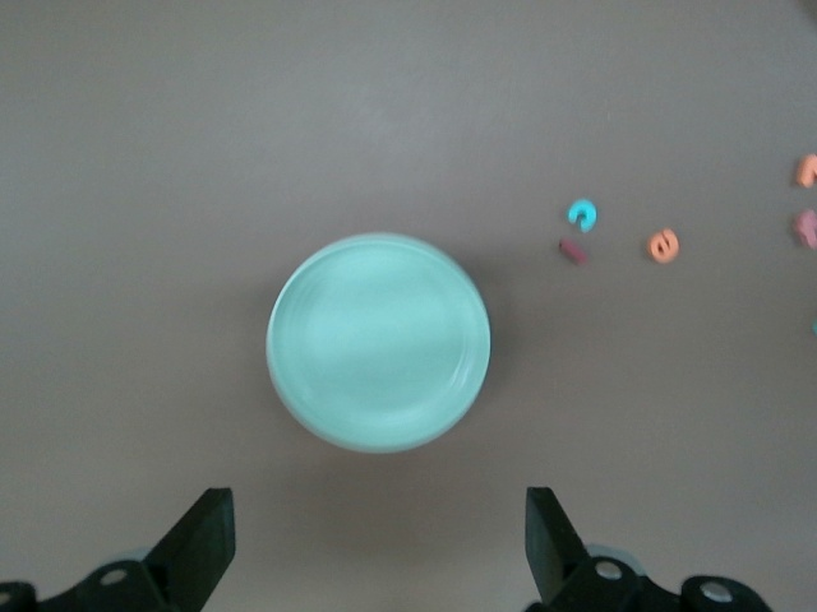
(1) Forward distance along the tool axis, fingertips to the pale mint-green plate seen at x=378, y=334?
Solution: Still 11.6 inches.
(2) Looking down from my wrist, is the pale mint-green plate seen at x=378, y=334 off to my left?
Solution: yes
